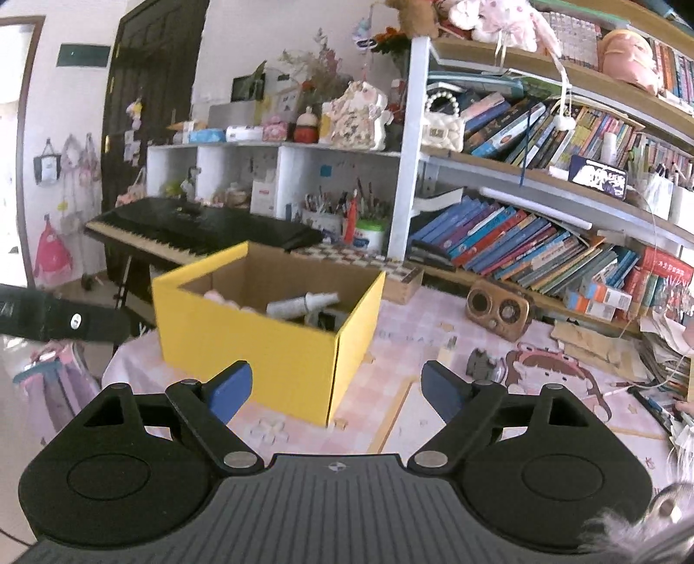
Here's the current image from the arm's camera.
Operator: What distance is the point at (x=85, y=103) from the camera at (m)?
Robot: 1.57 metres
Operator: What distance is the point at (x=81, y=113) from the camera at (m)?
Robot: 1.58 metres
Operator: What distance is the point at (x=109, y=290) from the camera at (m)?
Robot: 2.05 metres
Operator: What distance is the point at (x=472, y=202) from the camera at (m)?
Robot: 0.74 metres
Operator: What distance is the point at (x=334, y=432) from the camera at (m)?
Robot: 0.32 metres
